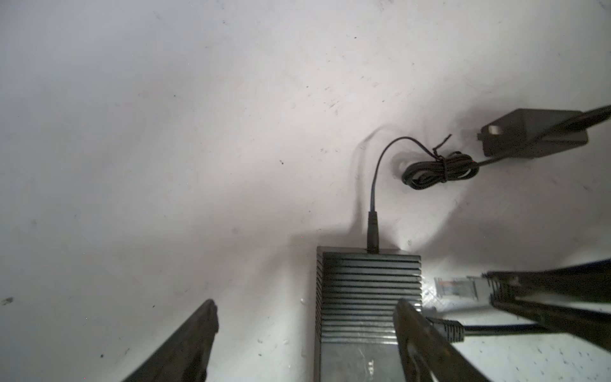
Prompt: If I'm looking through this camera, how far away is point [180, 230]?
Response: 6.3 inches

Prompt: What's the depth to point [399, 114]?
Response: 7.3 inches

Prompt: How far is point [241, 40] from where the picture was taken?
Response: 7.5 inches

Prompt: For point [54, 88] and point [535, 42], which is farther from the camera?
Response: point [535, 42]

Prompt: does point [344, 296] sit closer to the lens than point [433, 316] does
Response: yep

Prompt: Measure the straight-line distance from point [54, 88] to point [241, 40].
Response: 6.1 inches

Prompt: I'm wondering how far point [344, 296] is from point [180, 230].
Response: 4.9 inches

